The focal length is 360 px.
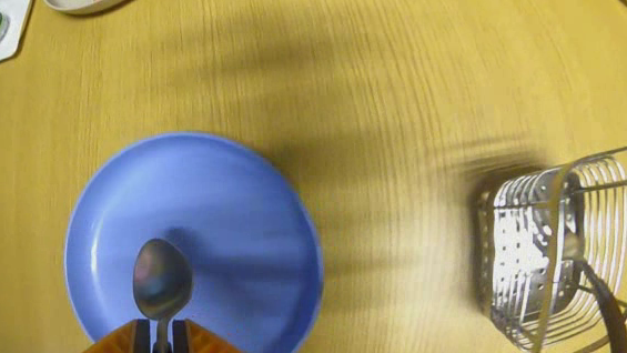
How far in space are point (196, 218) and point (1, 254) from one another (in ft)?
0.904

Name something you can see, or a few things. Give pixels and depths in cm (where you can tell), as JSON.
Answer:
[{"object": "wire cutlery holder", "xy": [562, 255]}, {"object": "round blue plate", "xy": [223, 211], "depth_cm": 24.3}, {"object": "metal spoon", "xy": [162, 280]}]

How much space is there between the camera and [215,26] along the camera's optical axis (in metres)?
0.271

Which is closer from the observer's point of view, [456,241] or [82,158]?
[456,241]

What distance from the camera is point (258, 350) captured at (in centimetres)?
22.3

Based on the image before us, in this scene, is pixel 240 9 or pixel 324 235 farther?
pixel 240 9

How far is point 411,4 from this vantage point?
24.4 cm

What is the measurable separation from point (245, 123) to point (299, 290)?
0.137 metres

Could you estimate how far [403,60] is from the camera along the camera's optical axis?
9.54 inches

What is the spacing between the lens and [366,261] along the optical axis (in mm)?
233

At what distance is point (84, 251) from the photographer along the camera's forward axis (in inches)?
9.70

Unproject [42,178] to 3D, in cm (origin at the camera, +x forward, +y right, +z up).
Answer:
(29.0, -26.7, -0.1)

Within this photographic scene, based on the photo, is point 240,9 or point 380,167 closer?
point 380,167

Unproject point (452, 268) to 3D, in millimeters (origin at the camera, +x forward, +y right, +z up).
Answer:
(223, 97, -65)

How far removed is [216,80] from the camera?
26.6 cm

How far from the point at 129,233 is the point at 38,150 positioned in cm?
16.8

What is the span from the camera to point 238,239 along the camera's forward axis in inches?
9.44

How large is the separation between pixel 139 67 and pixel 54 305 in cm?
28.4
